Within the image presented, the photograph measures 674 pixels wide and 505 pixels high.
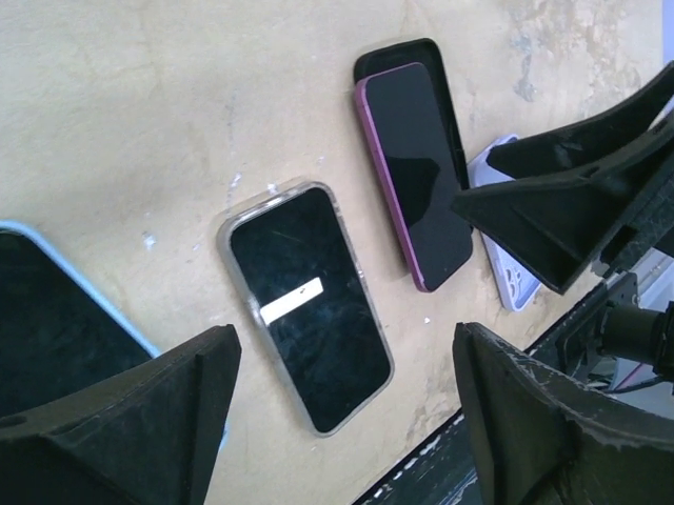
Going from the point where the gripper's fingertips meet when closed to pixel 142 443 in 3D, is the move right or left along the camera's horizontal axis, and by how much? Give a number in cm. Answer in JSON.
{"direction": "left", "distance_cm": 4.0}

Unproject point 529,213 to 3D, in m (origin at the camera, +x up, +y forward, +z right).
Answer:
(0.021, 0.232, 0.102)

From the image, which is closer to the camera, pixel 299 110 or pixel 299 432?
pixel 299 110

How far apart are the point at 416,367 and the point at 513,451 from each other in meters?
0.259

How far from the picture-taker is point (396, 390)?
336mm

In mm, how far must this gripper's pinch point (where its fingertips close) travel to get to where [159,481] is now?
70

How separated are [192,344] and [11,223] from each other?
0.369 ft

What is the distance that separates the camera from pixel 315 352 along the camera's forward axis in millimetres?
275

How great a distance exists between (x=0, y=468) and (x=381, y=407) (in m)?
0.296

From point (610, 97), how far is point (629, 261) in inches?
14.58

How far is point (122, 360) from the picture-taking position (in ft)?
0.690

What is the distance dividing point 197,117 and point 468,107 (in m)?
0.216

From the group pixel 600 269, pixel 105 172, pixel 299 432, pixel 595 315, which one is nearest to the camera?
pixel 105 172

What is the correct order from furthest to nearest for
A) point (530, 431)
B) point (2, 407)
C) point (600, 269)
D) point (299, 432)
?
1. point (299, 432)
2. point (600, 269)
3. point (2, 407)
4. point (530, 431)

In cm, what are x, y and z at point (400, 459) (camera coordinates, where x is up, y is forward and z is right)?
(-16.2, 34.8, 5.0)

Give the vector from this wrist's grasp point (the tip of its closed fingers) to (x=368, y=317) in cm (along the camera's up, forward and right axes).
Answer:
(-1.6, 14.9, 1.7)

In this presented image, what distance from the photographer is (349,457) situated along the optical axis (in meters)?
0.315

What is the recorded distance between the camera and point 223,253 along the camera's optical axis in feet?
0.788

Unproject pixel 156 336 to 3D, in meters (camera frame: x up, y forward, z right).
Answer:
(-0.041, 0.230, -0.089)

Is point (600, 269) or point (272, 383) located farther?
point (272, 383)

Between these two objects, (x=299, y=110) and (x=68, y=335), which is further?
(x=299, y=110)

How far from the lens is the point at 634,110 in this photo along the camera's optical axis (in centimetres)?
24.9

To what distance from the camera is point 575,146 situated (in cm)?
27.5

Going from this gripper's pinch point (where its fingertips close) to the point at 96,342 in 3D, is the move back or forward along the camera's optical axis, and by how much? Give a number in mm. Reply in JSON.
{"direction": "forward", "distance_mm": 56}

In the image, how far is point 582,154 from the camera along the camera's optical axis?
275mm

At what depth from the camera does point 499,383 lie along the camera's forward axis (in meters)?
0.102

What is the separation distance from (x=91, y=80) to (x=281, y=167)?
0.323 ft
